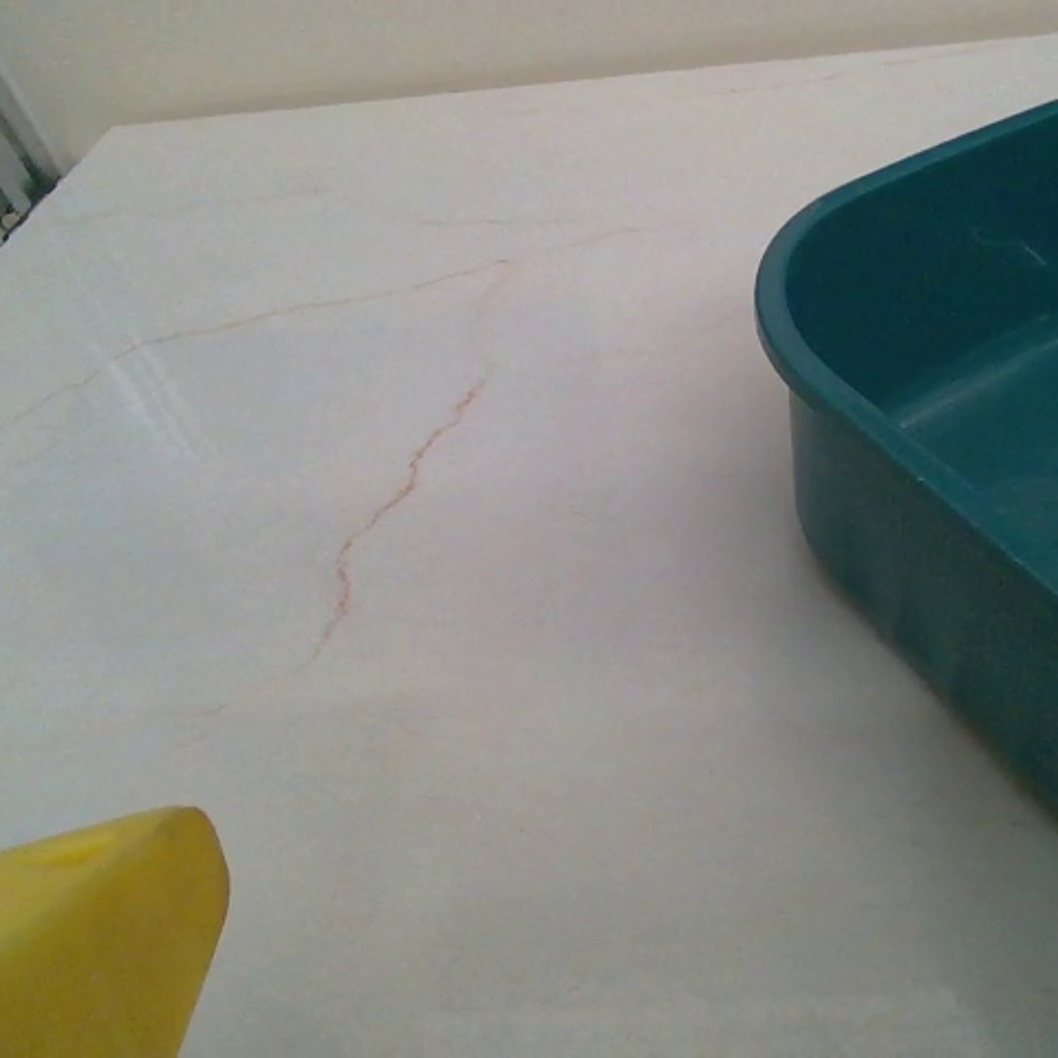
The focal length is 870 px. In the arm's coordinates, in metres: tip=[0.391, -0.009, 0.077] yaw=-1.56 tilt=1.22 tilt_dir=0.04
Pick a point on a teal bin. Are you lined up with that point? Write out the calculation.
Teal bin: at (1052, 336)
Spot straight below the gripper: (683, 1013)
Gap right in the picture: about 0.105 m
Gap up in the picture: about 0.157 m
Picture right, in the arm's axes = (cos(yaw), sin(yaw)) = (cos(-1.56), sin(-1.56)) = (0.011, -1.000)
Picture up, in the arm's axes = (-sin(yaw), cos(yaw)) = (1.000, 0.011)
Move = gap right * picture right + gap up * picture up = 0.105 * (0.011, -1.000) + 0.157 * (1.000, 0.011) = (0.158, -0.103) m
New position = tip + move = (0.391, -0.009) + (0.158, -0.103) = (0.549, -0.112) m
Length of the move = sqrt(0.158^2 + (-0.103)^2) = 0.189 m
Lined up (within 0.02 m)? 0.189 >= 0.02, so no
